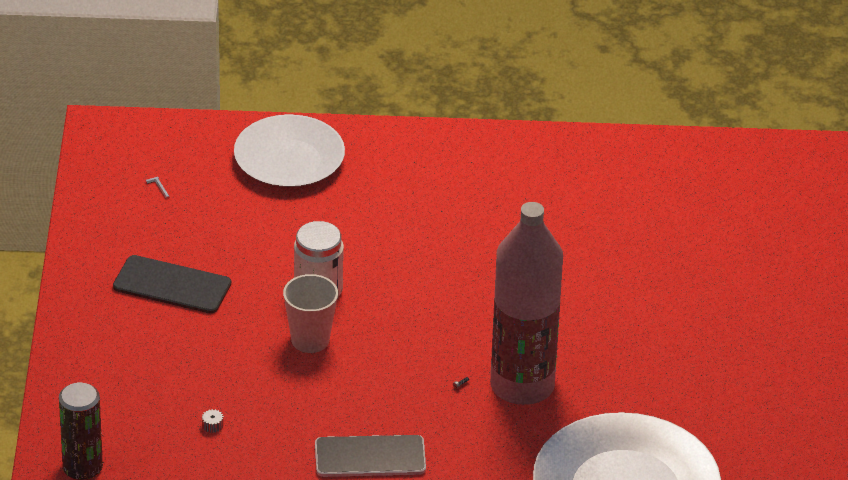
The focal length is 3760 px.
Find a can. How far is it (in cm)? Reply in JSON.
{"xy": [80, 431], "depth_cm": 487.4}
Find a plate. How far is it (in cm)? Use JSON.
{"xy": [289, 150], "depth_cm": 544.4}
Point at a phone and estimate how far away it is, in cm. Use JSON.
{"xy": [370, 455], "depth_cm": 497.4}
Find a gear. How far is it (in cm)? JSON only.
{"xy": [212, 421], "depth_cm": 500.3}
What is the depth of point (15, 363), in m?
6.36
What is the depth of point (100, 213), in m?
5.34
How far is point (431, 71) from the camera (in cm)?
697.2
